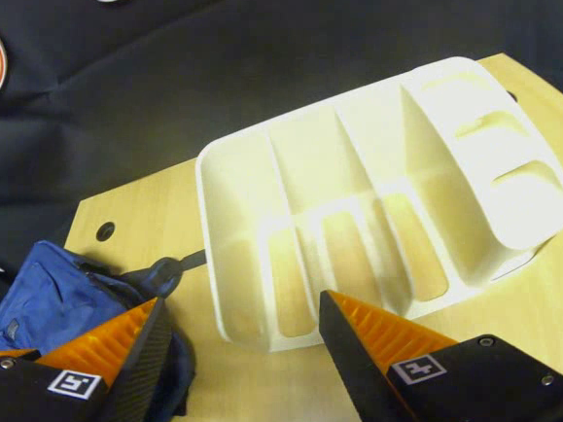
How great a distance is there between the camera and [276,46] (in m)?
0.381

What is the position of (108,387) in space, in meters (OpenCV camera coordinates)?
(-0.047, 0.064, 0.069)

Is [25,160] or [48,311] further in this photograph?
[25,160]

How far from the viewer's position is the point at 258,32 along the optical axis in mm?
353

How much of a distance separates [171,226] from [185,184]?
0.344 feet

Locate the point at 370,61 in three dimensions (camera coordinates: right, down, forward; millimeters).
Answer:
(156, -263, 435)

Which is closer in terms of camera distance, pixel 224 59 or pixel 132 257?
pixel 224 59

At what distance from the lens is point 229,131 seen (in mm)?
546

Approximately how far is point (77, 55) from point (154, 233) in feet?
1.233

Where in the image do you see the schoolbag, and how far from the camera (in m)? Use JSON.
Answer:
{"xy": [51, 301], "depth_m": 0.362}

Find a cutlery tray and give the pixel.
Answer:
(381,199)

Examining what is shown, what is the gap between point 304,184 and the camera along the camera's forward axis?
0.388 m

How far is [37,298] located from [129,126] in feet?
1.234

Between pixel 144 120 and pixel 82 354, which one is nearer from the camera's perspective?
pixel 82 354

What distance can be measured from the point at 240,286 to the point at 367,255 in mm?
158

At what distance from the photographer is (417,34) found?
0.388m

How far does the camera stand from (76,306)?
14.13 inches

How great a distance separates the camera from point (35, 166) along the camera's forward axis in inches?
19.64

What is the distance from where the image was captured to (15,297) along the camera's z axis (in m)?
0.361
